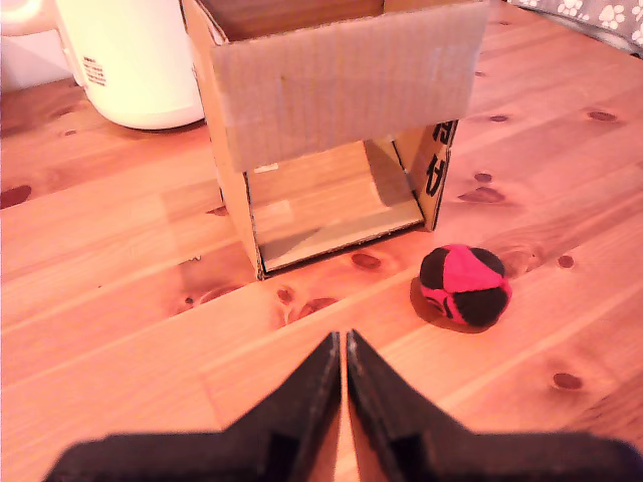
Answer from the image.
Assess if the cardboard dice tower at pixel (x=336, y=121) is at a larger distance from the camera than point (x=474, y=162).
no

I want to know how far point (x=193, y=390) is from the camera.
Depth: 28.2 centimeters.

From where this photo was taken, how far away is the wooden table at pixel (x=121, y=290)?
33.7 centimeters, roughly.

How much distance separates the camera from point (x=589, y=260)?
Roughly 34.4 centimeters.

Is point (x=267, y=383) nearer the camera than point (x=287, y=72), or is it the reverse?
Point (x=287, y=72) is nearer.

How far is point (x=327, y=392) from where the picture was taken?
That's 9.3 centimeters.

